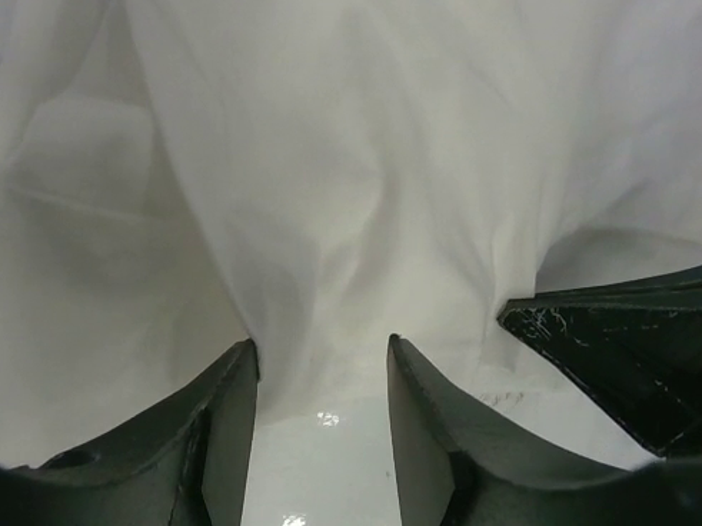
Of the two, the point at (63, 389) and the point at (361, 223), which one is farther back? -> the point at (361, 223)
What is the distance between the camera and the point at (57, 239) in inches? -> 6.1 in
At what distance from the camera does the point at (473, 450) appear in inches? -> 3.0 in
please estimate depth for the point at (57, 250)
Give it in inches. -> 6.1 in
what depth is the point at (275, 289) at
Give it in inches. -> 7.4 in
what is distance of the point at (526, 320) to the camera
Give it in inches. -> 9.5 in
